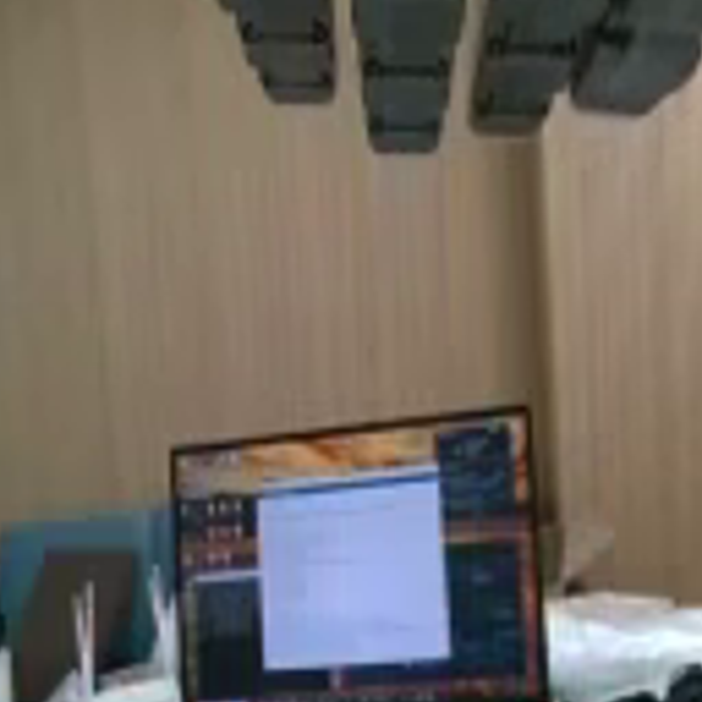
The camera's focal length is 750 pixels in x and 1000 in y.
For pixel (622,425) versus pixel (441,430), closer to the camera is pixel (441,430).
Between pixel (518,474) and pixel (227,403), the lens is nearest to pixel (518,474).
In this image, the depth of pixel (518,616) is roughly 101cm.
